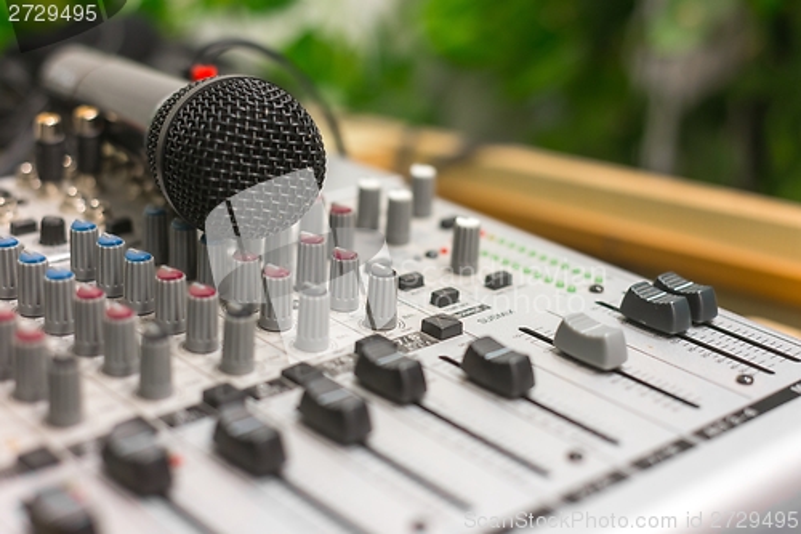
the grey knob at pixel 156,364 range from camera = 33.7cm
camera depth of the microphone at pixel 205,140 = 38.2cm
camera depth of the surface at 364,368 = 34.9cm
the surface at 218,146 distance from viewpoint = 38.1cm
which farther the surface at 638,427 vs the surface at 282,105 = the surface at 282,105
